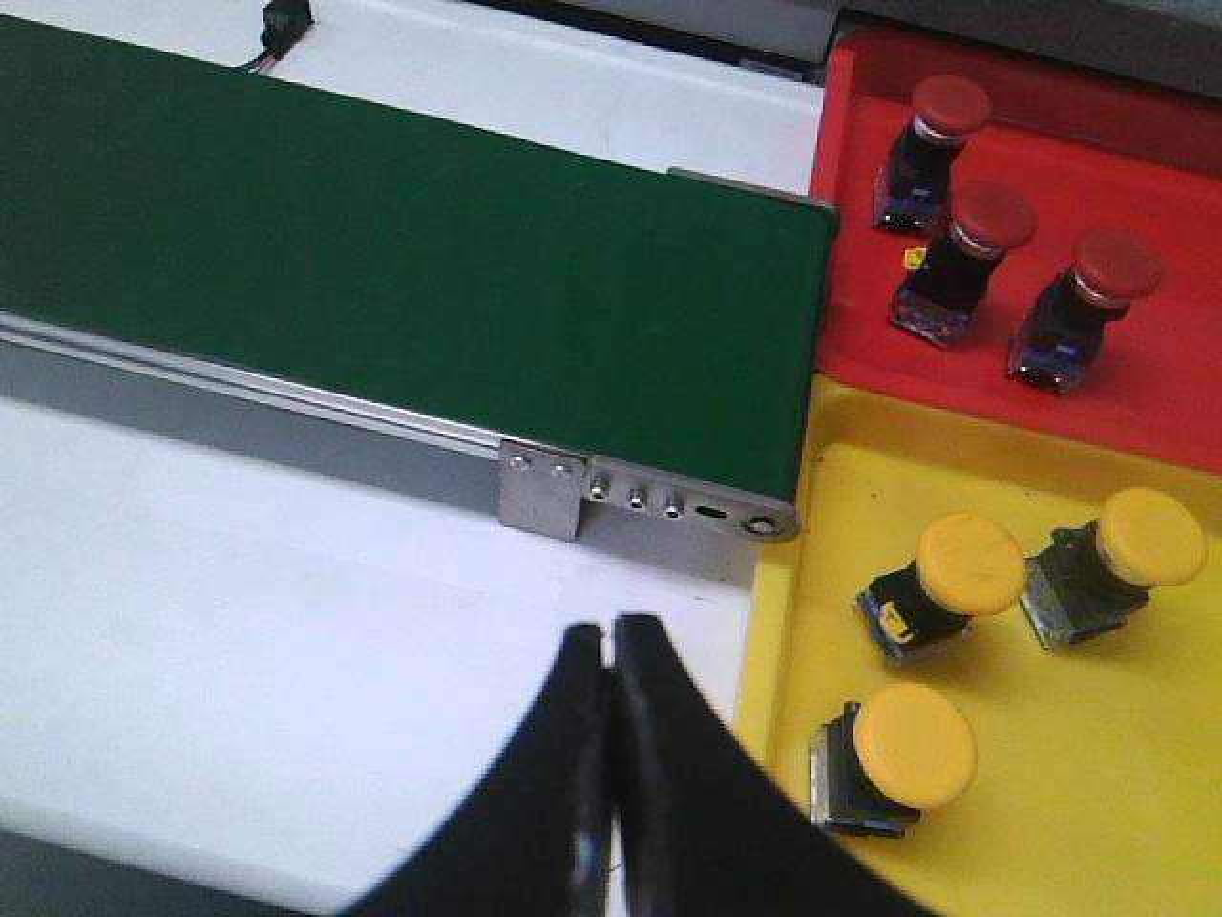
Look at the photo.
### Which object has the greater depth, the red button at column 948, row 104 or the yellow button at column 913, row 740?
It's the red button.

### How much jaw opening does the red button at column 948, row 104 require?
About 3.5 centimeters across.

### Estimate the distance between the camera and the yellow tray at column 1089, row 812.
It's 35.9 centimeters away.

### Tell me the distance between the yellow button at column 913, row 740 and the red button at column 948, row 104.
Close to 30.4 centimeters.

